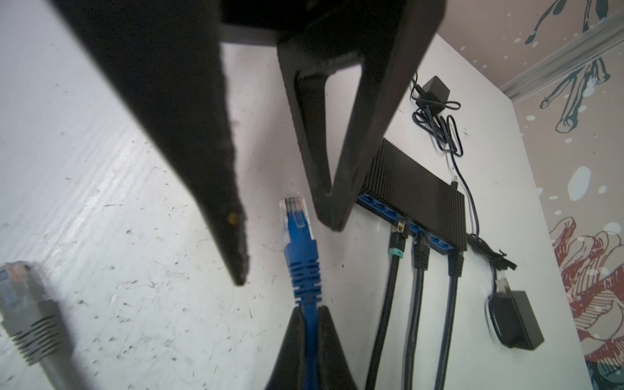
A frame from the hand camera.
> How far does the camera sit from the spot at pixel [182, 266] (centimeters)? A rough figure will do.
14 cm
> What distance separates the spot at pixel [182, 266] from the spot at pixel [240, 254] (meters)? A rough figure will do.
0.10 m
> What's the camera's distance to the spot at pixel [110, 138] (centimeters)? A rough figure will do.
14 cm
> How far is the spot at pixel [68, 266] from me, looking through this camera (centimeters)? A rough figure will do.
11 cm
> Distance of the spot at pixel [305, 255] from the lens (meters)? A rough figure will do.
0.09 m
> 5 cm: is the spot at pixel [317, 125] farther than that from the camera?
yes
